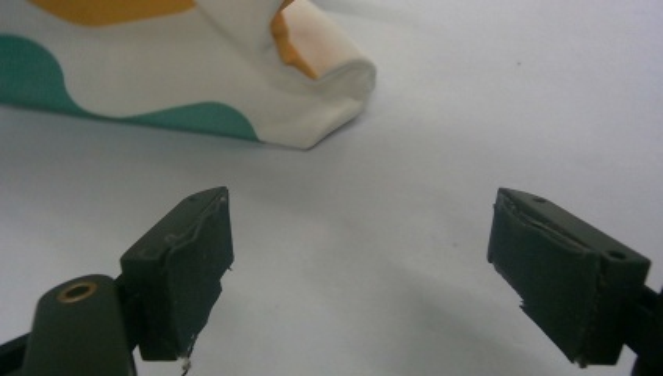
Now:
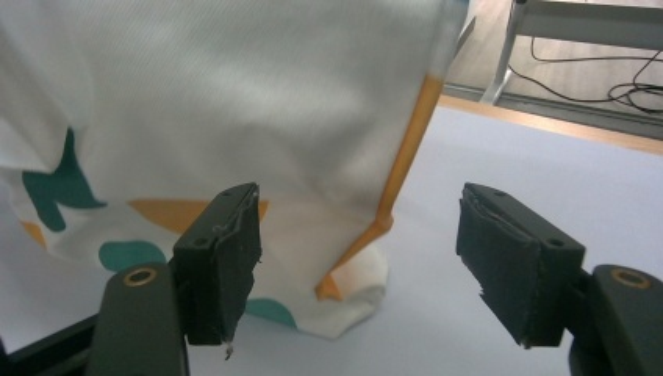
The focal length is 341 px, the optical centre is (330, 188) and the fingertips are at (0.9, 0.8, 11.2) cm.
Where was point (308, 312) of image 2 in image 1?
[271, 116]
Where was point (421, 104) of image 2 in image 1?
out of view
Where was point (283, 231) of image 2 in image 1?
out of view
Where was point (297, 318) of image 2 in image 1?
[257, 126]
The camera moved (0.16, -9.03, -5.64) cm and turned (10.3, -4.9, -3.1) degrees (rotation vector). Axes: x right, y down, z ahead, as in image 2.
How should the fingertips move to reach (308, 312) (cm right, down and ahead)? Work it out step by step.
Same point in image 1: (271, 116)
Lens distortion: small
With the camera's turn undone = (271, 116) rotated by (-10.3, 4.9, 3.1) degrees = (304, 177)
Disparity in y = 177 - 312 = -135 px
Pixels from centre = 177 - 188 = -11 px
Depth = (focal length · move down - pixels from centre · move ahead) / disparity = (341 · (-9.03) - (-11) · (-5.64)) / (-135) = (-3079.23 - 62.04) / (-135) = -3141.27 / (-135) = 23.3 cm
Right of the camera = (x - centre x) · depth / focal length = (308 - 330) · 23.3 / 341 = -1.5 cm
Down from the camera = (y - centre y) · depth / focal length = (312 - 188) · 23.3 / 341 = 8.5 cm
From the fingertips = (right, down, depth) - fingertips = (-1.5, 8.5, 23.3) - (0.9, 0.8, 11.2) = (-2.4, 7.7, 12.1) cm
Between the fingers? no
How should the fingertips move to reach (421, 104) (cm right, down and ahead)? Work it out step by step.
Same point in image 1: out of view, so can't triangulate
Estimated depth ≈ 13.9 cm
Right of the camera = (x - centre x) · depth / focal length = (421 - 330) · 13.9 / 341 = 3.7 cm
Down from the camera = (y - centre y) · depth / focal length = (104 - 188) · 13.9 / 341 = -3.4 cm
From the fingertips = (right, down, depth) - fingertips = (3.7, -3.4, 13.9) - (0.9, 0.8, 11.2) = (2.8, -4.2, 2.7) cm
Between the fingers? no
